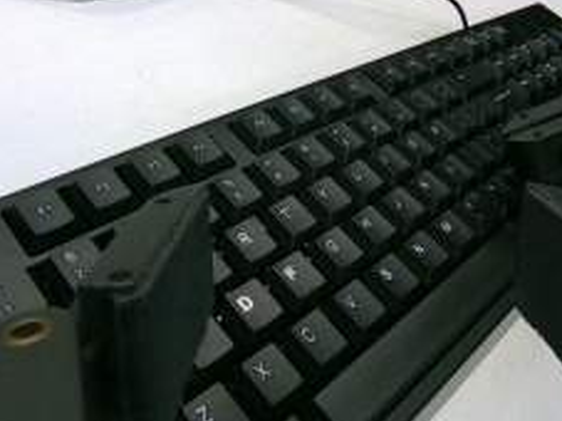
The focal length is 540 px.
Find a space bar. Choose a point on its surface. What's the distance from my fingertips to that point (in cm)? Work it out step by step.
Where the fingertips would meet: pixel (367, 218), depth ≈ 11.4 cm
Space bar: pixel (352, 402), depth ≈ 14.9 cm
Forward = object depth - fingertip depth = 14.9 - 11.4 = 3.5 cm
Right of the fingertips ≈ -0.1 cm
Down from the fingertips ≈ 5.4 cm
Distance = √(forward² + right² + down²) = √(3.5² + (-0.1)² + 5.4²) = 6.4 cm
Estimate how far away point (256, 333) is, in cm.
15.3
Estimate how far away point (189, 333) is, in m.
0.090
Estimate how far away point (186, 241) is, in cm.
8.8
